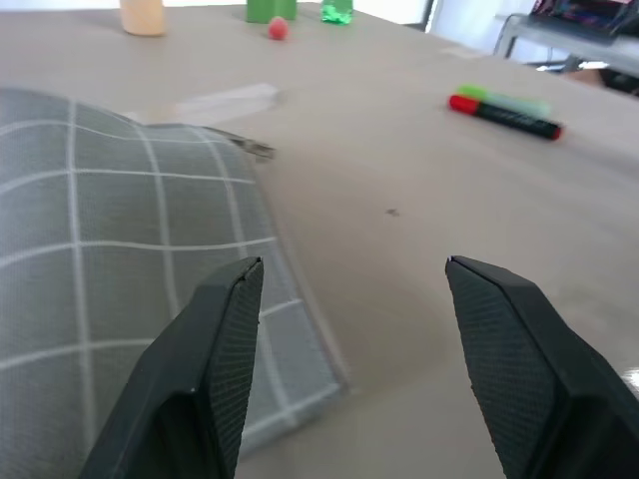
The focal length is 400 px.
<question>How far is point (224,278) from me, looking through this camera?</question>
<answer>8.1 cm</answer>
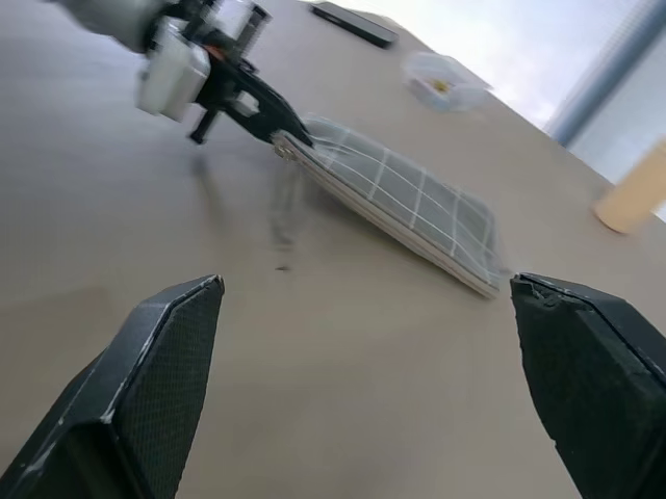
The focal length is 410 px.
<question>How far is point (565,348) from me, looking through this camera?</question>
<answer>7.6 cm</answer>
